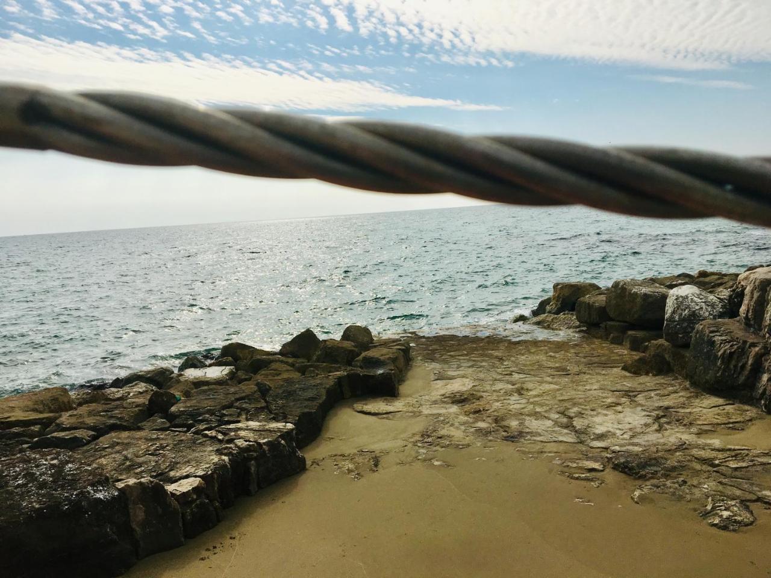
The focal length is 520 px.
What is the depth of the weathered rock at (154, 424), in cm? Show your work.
Endpoints: (138, 425), (170, 425)
Real span ≈ 34.5 cm
Span in pixels = 170 - 138 = 32 px
Depth = focal length · real span / span in pixels = 520 · 34.5 / 32 = 560.6 cm
